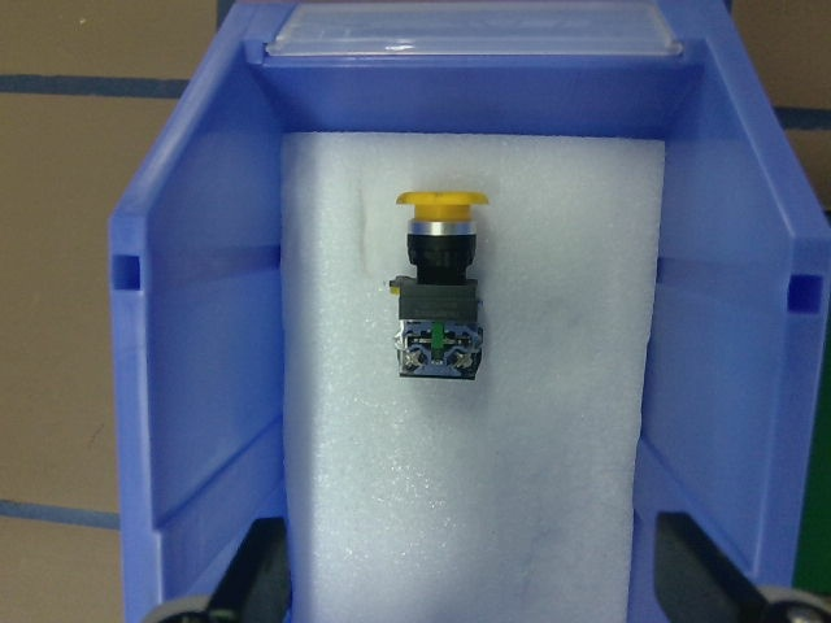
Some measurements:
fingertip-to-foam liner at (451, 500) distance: 131mm
